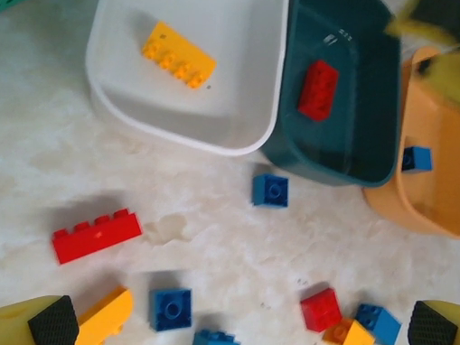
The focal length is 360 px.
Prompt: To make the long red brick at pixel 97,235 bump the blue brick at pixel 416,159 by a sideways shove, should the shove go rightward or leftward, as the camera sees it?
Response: rightward

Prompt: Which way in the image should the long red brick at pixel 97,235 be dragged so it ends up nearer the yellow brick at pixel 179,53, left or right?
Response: right

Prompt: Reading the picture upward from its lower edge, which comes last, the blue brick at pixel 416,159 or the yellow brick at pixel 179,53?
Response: the yellow brick

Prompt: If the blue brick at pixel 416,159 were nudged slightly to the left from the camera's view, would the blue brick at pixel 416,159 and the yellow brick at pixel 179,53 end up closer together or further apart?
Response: closer together

